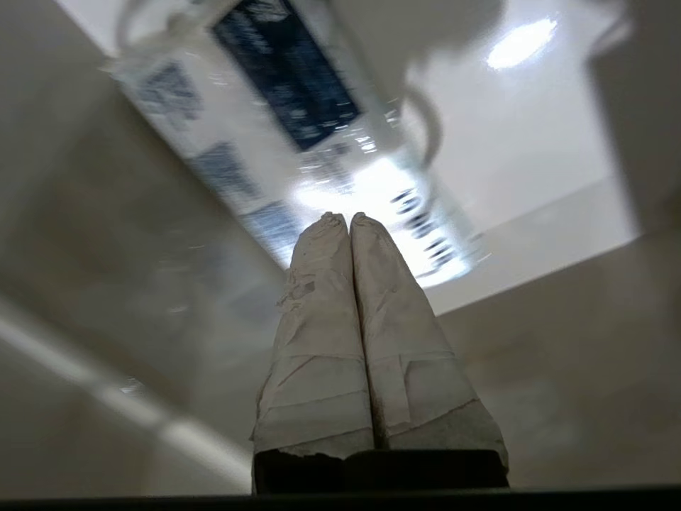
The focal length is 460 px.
Depth of the spot at 474,106 from the viewer?
A) 11.8 cm
B) 17.1 cm
C) 35.6 cm
D) 24.7 cm
-> D)
Estimate the camera's range to the spot at 628,318.
A) 45.7 cm
B) 27.1 cm
-> B)
what is distance of the spot at 509,213 to the camera
A) 53.2 cm
B) 96.4 cm
C) 29.3 cm
-> C)
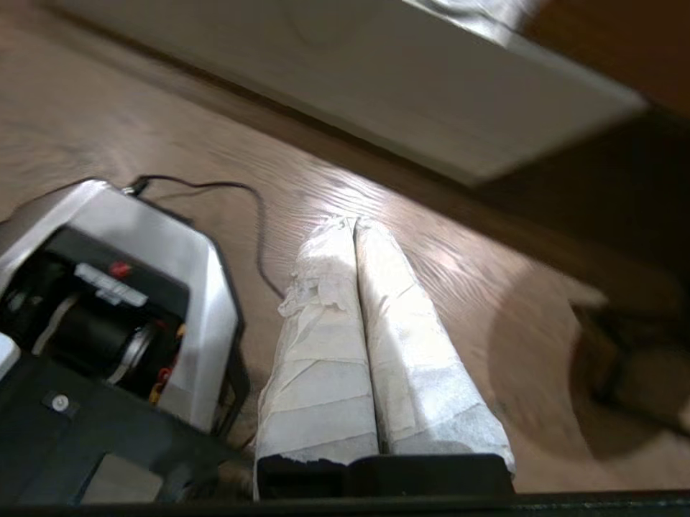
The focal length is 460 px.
Depth of the spot at 156,380 from the viewer?
A) 150.4 cm
B) 80.9 cm
-> B)
Estimate the camera's range to the spot at 539,220.
A) 112.3 cm
B) 68.7 cm
-> A)
what is distance of the spot at 131,245 to the camera
A) 369.4 cm
B) 79.0 cm
C) 170.9 cm
-> B)
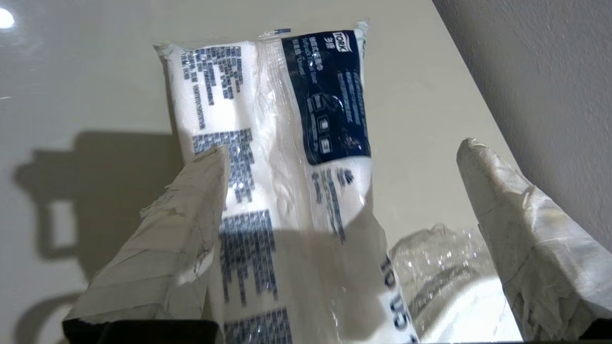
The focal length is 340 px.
Depth of the spot at 420,4 from the viewer?
A) 47.2 cm
B) 26.0 cm
-> B)
Estimate the camera's range to the spot at 255,12.
A) 11.3 cm
B) 6.2 cm
C) 20.6 cm
-> C)
what is distance of the spot at 145,17 to the camera
A) 12.7 cm
B) 18.1 cm
C) 25.8 cm
-> B)
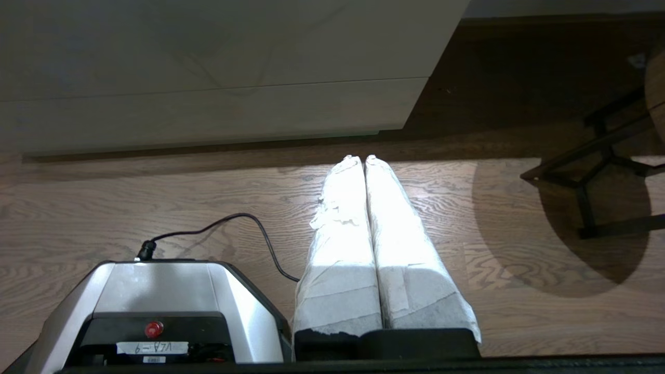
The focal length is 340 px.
Depth of the spot at 537,330 from the viewer?
A) 338.0 cm
B) 216.6 cm
C) 88.9 cm
D) 138.8 cm
-> C)
Estimate the camera's range to the spot at 443,188.
A) 743.6 cm
B) 189.5 cm
C) 375.3 cm
D) 95.6 cm
-> D)
what is distance of the spot at 153,15 to the camera
A) 22.9 cm
B) 43.0 cm
C) 12.2 cm
D) 80.6 cm
-> B)
